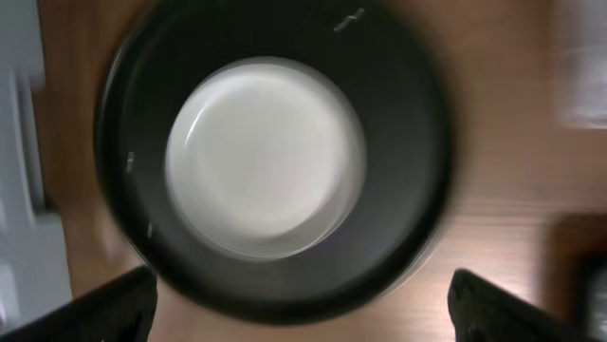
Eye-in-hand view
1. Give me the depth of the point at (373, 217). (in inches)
12.6 inches
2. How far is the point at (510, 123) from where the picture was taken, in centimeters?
29.8 centimeters
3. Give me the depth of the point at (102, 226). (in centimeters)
35.7 centimeters
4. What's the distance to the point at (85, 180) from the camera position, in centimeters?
35.2 centimeters
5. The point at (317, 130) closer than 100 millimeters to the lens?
nope
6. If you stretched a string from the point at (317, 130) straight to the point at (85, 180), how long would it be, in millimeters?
272 millimeters
